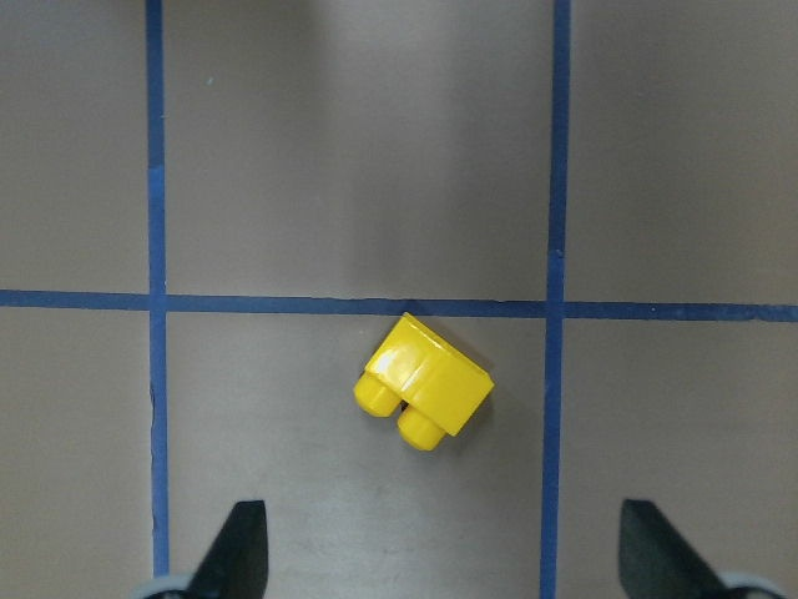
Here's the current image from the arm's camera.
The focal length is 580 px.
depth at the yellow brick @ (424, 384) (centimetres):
31.9
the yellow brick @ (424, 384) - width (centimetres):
6.3
